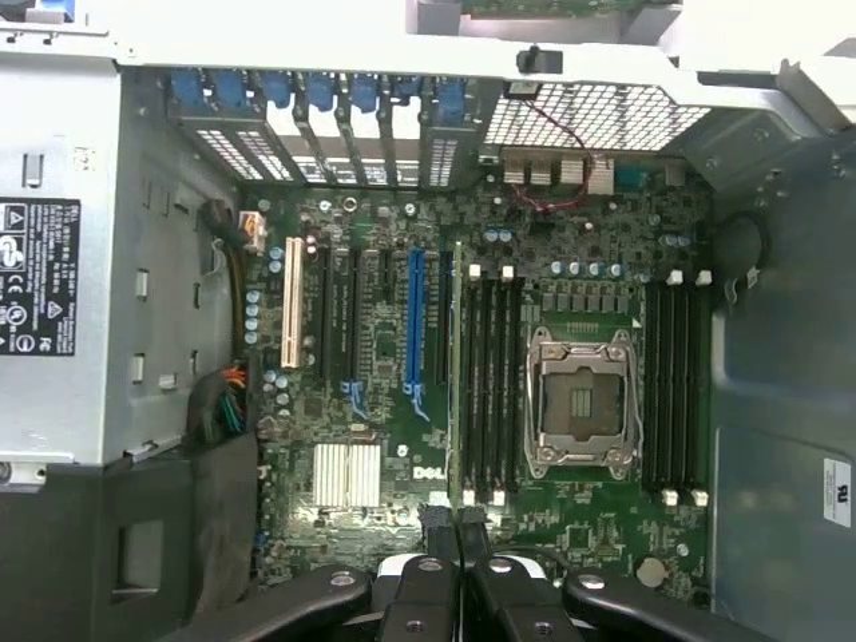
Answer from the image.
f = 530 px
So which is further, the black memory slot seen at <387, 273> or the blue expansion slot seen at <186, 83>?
the black memory slot
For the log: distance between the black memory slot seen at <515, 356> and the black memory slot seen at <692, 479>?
~148 mm
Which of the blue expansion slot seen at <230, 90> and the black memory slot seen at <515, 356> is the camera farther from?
the black memory slot
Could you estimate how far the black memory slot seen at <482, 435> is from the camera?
~357 mm
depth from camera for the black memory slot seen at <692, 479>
~358 mm
